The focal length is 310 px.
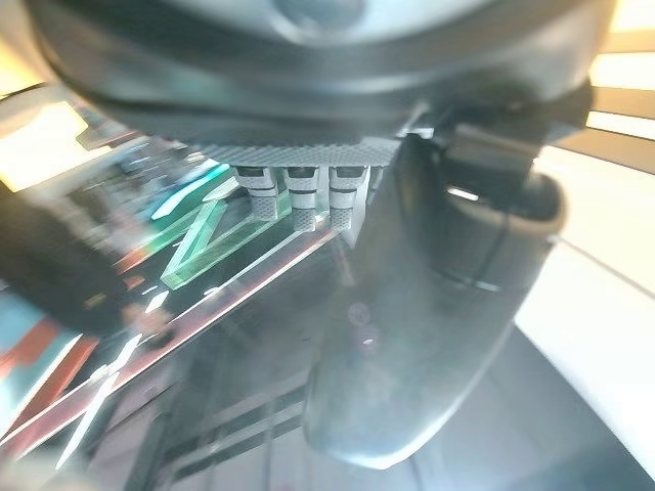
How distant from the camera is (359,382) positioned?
7.5 centimetres

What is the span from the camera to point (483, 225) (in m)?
0.05

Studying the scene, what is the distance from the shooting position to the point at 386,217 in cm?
6.3

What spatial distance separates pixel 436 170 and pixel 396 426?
0.06 meters

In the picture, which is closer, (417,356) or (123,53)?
(123,53)

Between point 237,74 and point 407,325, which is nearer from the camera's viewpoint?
point 237,74

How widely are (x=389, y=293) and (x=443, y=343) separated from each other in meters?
0.02

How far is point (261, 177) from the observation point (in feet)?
0.49

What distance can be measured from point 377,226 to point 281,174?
0.11 meters

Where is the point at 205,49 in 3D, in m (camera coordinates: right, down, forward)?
(-0.019, -0.029, 0.044)

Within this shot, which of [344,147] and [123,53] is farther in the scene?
[344,147]

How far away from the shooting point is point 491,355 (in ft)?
0.23

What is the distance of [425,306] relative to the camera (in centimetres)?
6.6

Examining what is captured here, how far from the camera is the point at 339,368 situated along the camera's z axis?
0.251 ft

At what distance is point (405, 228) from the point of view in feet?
0.20

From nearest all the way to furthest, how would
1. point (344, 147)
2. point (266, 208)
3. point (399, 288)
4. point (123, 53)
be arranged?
1. point (123, 53)
2. point (399, 288)
3. point (344, 147)
4. point (266, 208)

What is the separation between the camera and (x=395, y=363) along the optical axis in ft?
0.24

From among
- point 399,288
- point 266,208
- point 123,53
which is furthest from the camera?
point 266,208

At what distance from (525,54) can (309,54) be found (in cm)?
3.3

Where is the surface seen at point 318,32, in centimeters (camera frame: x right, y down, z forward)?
(-0.3, -3.1, 4.2)

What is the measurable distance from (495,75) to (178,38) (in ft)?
0.16

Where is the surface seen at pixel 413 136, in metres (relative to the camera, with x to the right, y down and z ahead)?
(0.014, -0.024, 0.061)
